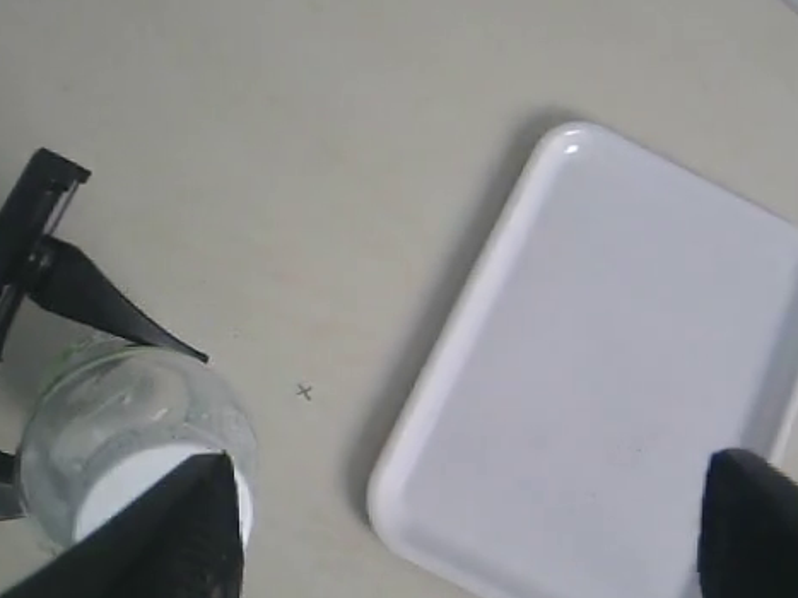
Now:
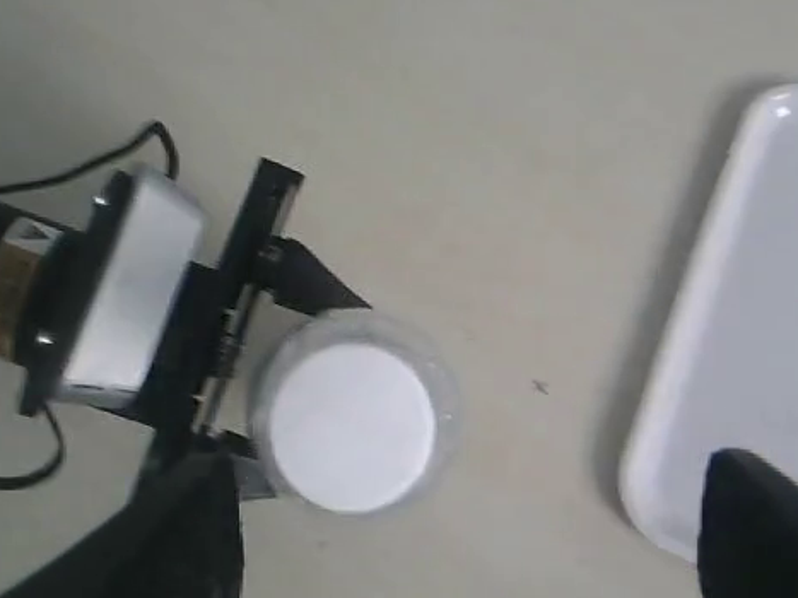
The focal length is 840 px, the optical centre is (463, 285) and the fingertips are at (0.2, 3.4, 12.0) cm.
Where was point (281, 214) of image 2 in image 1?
[56, 211]
